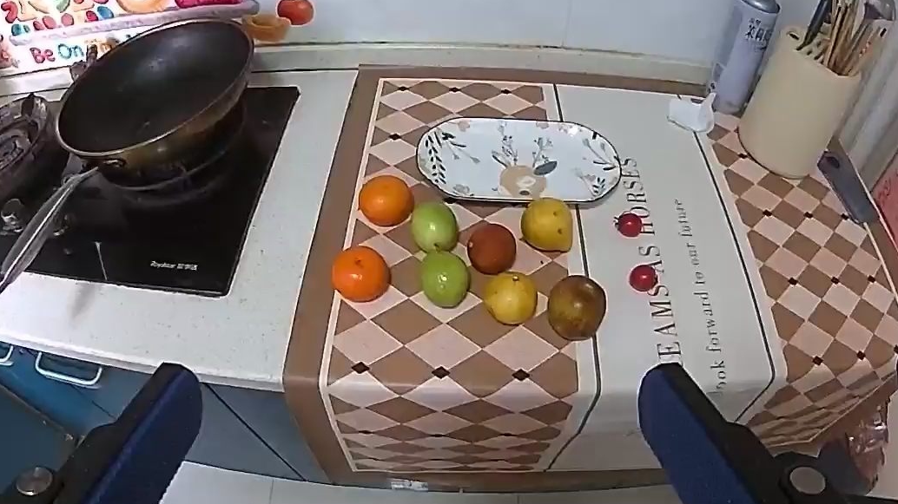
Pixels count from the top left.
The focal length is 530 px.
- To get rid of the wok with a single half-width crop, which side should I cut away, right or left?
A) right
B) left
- B) left
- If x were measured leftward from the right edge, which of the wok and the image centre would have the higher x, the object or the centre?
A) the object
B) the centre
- A) the object
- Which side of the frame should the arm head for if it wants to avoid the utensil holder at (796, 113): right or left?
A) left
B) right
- A) left
